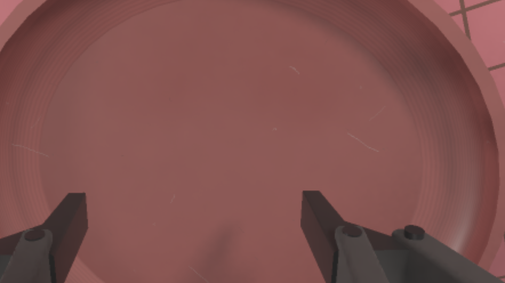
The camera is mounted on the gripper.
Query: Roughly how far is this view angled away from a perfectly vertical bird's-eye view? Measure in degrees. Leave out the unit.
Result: 26
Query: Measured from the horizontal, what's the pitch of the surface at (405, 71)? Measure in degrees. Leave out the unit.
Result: 22
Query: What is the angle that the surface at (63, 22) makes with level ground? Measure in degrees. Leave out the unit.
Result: 34
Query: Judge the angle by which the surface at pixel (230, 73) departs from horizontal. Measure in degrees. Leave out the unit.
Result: 0
